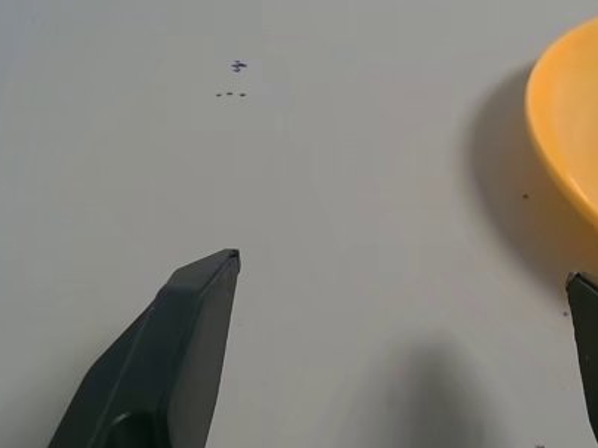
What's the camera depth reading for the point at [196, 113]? 26.3 centimeters.
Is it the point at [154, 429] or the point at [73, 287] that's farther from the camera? The point at [73, 287].
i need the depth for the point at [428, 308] 17.4 centimeters.
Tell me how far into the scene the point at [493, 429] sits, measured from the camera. 14.4 centimeters.
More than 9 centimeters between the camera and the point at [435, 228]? Yes.
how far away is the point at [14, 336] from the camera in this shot 18.6 centimeters.
